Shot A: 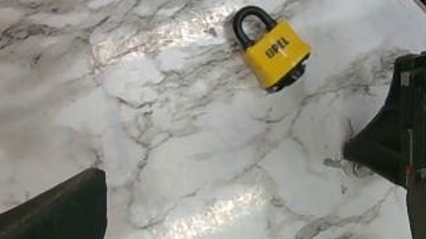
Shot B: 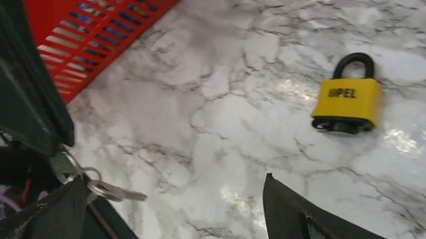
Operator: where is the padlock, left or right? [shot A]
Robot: right
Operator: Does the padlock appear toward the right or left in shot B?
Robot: right
